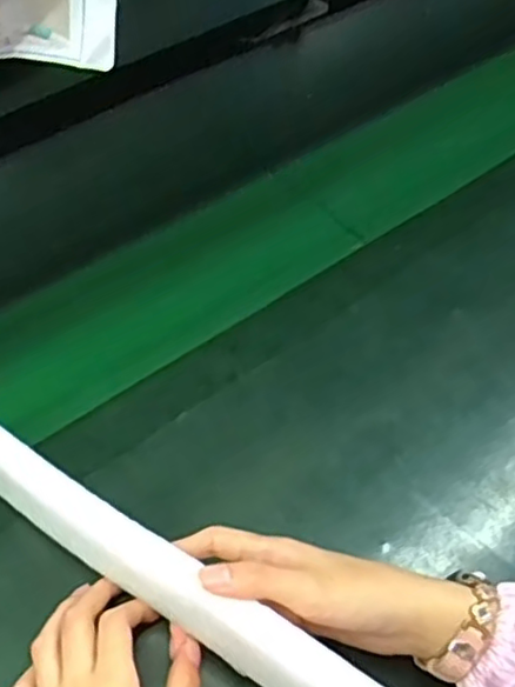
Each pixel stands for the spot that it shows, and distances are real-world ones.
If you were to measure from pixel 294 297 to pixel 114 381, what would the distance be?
15.4 cm

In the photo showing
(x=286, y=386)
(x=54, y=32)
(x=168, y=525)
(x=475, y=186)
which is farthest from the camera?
(x=475, y=186)

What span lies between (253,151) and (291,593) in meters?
0.673

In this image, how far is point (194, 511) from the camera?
483 mm

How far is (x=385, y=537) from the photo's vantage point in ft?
1.546

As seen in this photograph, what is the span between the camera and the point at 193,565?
371 mm

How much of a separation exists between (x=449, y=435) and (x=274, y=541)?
181 millimetres

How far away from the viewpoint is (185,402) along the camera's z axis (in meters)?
0.524

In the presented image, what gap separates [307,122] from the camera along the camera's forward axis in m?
0.936

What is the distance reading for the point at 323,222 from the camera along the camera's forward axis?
627 millimetres

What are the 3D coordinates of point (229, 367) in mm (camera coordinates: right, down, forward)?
(-20, 18, 546)

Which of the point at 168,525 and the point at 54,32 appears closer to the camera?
the point at 54,32

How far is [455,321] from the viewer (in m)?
0.591

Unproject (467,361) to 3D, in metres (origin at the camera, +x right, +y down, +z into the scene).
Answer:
(0.156, 0.014, 0.566)

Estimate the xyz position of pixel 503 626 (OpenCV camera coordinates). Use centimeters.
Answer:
(12.5, 14.4, 37.5)

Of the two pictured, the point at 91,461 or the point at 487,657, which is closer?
the point at 487,657

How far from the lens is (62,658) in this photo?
0.376 meters

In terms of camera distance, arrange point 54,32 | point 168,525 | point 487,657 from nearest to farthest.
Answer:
point 54,32, point 487,657, point 168,525

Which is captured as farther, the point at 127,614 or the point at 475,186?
the point at 475,186

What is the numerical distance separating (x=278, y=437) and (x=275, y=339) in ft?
0.260

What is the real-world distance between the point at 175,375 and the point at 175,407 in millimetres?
26

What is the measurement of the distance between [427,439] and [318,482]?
0.273ft

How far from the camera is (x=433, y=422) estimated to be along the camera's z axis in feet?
1.731
